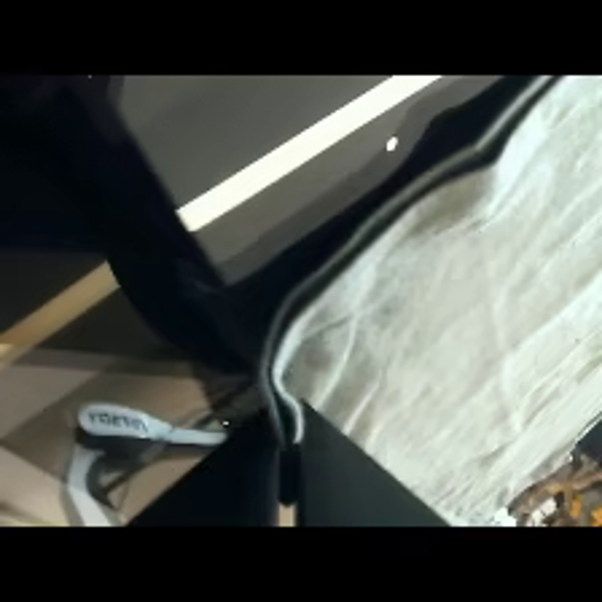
1. distance camera the surface at x=396, y=124
Tell me briefly.
Around 12.7cm.
2. Please report the distance between the lens and the surface at x=503, y=280. Tell me briefly.
Depth: 21.0cm.
3. From the camera, how far is the surface at x=369, y=184? Answer in a sentence.
It's roughly 13.5cm from the lens.
4. Is it the case that the surface at x=36, y=296 lies farther from the camera than the surface at x=487, y=90? Answer yes or no.
no
